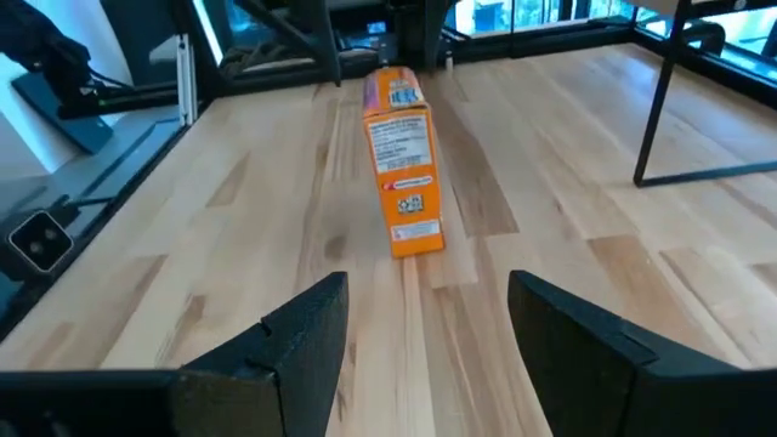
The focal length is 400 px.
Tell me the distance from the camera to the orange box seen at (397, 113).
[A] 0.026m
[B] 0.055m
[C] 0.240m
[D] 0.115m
[C] 0.240m

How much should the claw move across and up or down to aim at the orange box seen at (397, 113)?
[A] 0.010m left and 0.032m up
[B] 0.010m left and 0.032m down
[A] 0.010m left and 0.032m up

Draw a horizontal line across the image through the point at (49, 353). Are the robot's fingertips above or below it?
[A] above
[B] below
[A] above

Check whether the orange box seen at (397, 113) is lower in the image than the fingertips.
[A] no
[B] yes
[A] no

